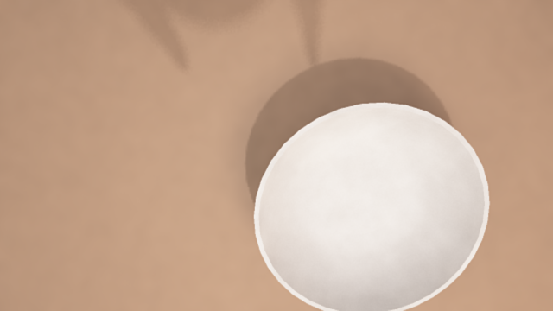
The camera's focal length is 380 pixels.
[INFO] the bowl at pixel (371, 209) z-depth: 11.4 inches
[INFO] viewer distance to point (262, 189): 9.5 inches
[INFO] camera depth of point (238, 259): 12.0 inches
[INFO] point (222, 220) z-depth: 11.6 inches
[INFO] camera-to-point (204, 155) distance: 11.0 inches
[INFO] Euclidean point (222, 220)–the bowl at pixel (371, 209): 4.5 inches
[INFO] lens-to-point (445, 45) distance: 10.2 inches
